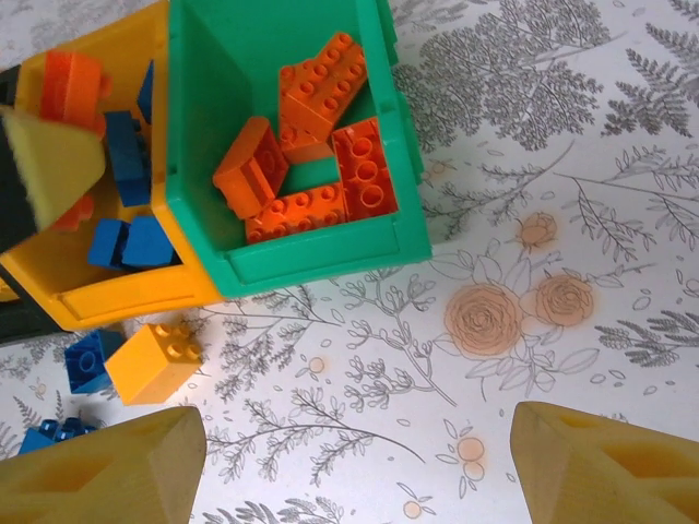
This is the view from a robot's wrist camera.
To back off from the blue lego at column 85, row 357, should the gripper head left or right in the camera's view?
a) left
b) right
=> b) right
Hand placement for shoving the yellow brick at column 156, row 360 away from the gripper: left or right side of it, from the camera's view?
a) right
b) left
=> a) right
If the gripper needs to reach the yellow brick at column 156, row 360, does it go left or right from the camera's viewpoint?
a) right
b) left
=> b) left
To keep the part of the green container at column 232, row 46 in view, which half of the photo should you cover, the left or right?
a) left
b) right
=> b) right
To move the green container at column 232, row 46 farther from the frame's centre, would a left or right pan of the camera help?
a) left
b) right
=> b) right
